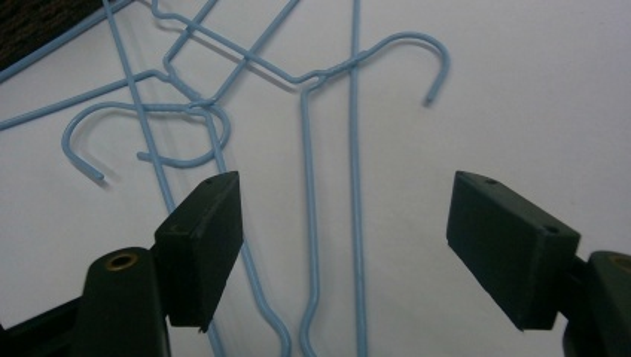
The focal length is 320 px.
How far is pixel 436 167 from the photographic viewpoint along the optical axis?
7.13 inches

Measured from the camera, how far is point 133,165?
0.207 m

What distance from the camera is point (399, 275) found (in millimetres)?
157

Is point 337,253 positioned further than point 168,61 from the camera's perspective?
No

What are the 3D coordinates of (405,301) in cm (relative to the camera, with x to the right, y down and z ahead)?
(4.3, 5.8, 15.2)

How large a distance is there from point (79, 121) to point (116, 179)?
0.058m

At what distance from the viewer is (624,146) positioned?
17.3 cm

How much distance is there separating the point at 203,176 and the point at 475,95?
17.5cm

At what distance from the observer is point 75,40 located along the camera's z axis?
0.895 feet

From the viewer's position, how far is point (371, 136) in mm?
195

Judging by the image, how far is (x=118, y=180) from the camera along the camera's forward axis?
0.666ft

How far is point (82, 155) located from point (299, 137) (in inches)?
5.86

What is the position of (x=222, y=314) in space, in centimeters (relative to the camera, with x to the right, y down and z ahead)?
(-4.5, 6.7, 15.9)

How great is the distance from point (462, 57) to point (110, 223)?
0.246 m

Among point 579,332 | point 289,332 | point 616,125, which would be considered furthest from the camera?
point 616,125

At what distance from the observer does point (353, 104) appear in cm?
20.7

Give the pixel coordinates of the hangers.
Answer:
(313, 223)
